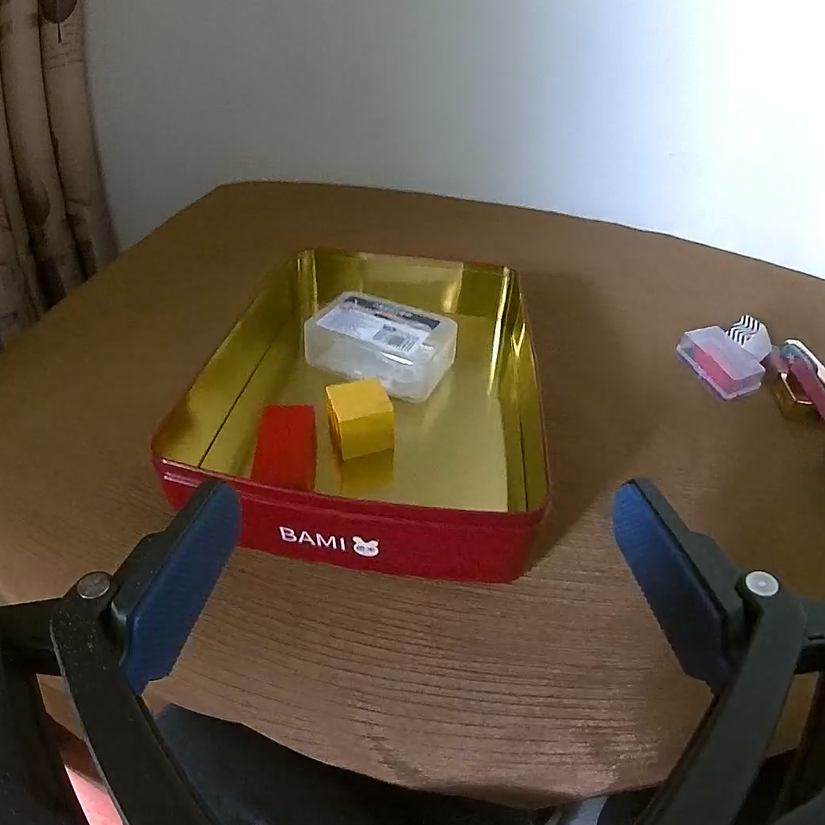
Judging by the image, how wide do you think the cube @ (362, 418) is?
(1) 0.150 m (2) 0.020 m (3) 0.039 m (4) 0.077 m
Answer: 3
